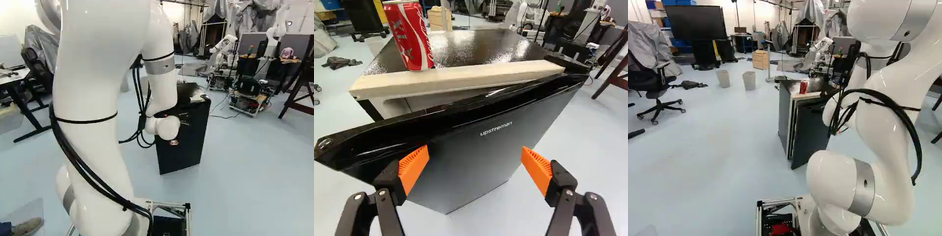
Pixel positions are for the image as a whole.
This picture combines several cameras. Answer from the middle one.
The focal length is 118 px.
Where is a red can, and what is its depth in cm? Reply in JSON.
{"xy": [410, 37], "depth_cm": 19.3}
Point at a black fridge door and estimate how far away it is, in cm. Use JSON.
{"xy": [476, 147], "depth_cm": 25.1}
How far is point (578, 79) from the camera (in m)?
0.253
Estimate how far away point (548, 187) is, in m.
0.114
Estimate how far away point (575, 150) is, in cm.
102.9
